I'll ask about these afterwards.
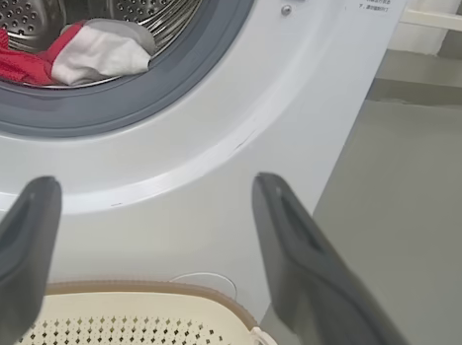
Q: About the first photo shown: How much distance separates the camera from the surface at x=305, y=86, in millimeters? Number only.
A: 460
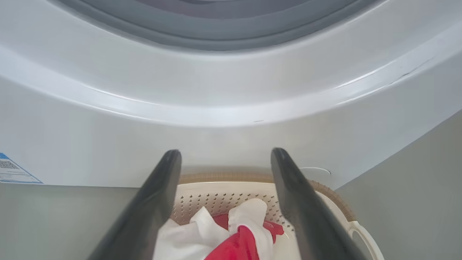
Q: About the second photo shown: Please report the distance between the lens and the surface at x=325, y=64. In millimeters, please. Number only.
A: 214
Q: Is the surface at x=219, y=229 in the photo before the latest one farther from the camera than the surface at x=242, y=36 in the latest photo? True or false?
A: True
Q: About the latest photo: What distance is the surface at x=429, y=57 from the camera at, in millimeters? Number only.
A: 192
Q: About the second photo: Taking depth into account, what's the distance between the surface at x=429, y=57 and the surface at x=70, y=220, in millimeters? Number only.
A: 523
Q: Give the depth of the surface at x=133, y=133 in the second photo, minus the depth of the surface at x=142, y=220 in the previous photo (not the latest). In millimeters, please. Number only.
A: -250
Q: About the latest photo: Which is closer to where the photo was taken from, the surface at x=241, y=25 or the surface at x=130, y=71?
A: surface at x=241, y=25
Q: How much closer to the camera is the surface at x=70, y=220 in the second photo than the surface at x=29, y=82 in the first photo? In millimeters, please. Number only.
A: 110
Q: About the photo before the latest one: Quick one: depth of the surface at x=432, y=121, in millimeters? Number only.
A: 1533
